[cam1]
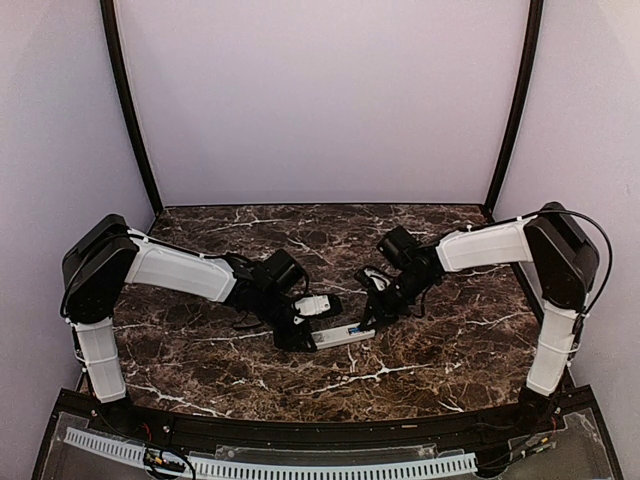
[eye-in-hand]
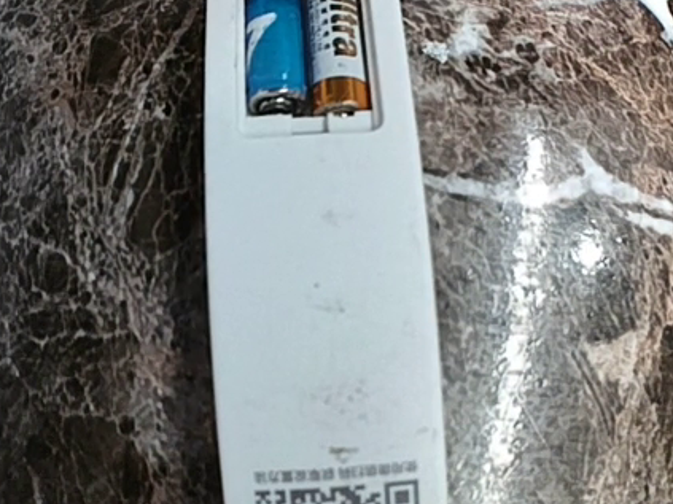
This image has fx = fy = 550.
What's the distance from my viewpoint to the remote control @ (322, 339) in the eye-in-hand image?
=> Roughly 3.2 inches
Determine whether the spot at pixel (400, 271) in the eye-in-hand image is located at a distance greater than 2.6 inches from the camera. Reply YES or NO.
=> YES
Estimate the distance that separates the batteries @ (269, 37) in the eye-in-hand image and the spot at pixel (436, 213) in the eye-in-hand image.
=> Roughly 1.9 inches
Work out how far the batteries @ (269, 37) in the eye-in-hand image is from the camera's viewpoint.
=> Roughly 3.5 inches
